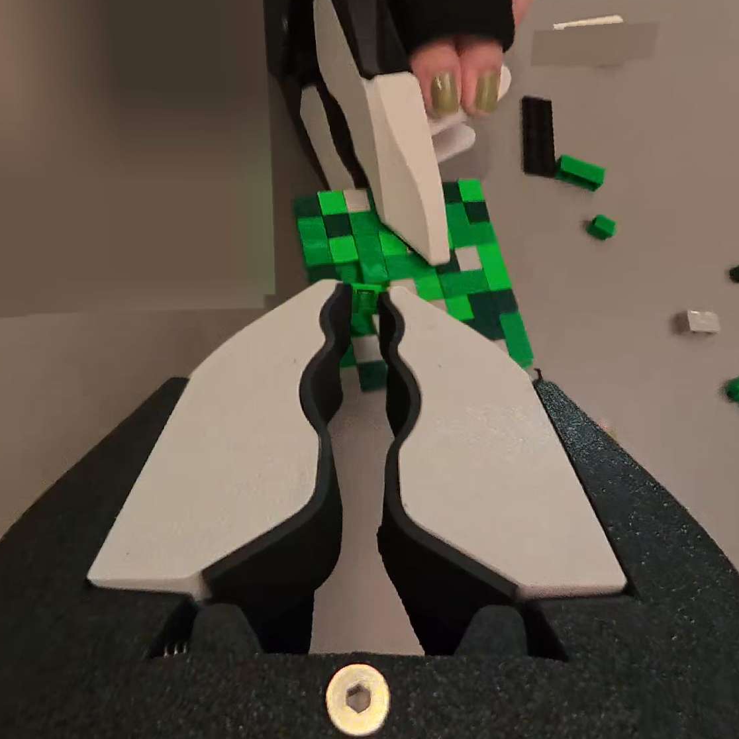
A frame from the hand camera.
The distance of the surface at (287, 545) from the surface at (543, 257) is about 227 millimetres.
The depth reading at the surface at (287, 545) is 69 millimetres.
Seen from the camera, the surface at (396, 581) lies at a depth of 79 millimetres.
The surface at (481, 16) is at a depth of 155 millimetres.
